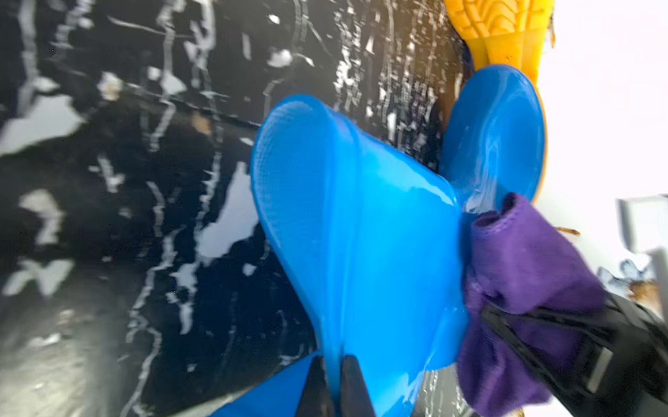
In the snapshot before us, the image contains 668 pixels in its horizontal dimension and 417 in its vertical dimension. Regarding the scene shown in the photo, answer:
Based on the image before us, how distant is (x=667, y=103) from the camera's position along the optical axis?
562mm

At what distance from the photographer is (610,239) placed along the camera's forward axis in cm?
60.6

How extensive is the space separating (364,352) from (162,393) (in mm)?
80

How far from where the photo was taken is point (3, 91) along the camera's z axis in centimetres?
9.2

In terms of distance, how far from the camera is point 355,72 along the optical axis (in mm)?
211

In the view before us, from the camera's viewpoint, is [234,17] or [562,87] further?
[562,87]

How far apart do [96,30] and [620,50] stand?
802mm

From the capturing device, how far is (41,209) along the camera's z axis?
0.102 meters

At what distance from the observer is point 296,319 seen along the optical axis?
0.633 ft

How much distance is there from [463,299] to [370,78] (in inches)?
6.30

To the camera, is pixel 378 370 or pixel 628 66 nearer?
pixel 378 370

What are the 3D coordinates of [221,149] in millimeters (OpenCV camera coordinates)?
(-48, -24, 145)

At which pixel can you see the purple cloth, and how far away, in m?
[523, 273], 0.229 m

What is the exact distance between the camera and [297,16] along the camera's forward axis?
169mm

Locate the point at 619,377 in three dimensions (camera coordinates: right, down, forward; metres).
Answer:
(0.168, 0.093, 0.210)

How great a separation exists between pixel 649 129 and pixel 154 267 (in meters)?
0.765

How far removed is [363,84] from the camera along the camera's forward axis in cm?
21.9
